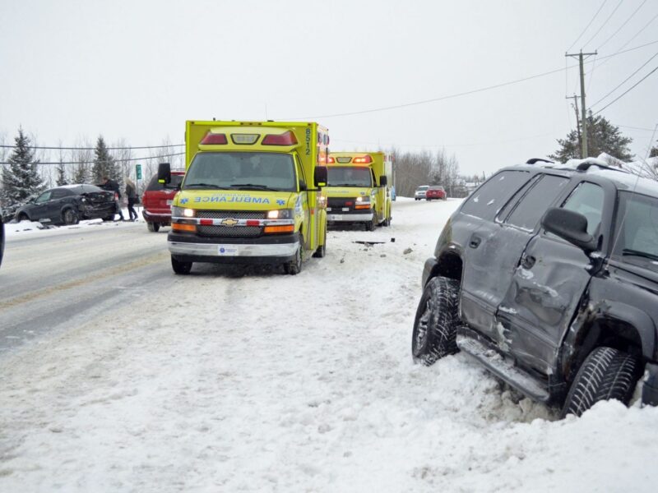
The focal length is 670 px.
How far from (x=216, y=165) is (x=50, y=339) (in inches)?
223

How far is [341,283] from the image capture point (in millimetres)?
10531

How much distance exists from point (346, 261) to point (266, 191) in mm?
2909

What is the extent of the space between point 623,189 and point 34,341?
5.23 meters

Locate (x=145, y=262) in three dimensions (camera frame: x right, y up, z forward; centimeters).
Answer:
(-352, -31, 1288)

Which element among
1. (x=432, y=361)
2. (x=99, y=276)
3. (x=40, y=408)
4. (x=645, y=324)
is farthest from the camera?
(x=99, y=276)

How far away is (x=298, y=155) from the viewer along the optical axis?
12.4 metres

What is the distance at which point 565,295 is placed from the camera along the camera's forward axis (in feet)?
12.2

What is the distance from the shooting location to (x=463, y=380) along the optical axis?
475 centimetres

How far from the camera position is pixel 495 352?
14.6 ft

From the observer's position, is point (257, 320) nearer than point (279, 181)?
Yes

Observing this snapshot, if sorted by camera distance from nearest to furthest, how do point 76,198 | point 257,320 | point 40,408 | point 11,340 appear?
point 40,408
point 11,340
point 257,320
point 76,198

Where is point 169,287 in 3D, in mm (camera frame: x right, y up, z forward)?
(-2325, -607, 9773)

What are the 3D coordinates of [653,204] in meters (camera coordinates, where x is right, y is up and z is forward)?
(1.93, 0.25, 3.99)

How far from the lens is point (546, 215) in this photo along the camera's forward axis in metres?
3.88

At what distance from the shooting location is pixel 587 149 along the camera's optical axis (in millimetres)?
47844

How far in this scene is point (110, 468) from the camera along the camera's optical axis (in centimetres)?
352

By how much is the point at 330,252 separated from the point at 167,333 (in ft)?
28.6

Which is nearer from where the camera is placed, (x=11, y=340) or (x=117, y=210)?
(x=11, y=340)

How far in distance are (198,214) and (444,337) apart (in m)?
6.29

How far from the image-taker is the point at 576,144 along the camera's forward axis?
6575 centimetres

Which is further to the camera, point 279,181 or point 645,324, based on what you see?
point 279,181

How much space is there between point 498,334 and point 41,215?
83.6ft
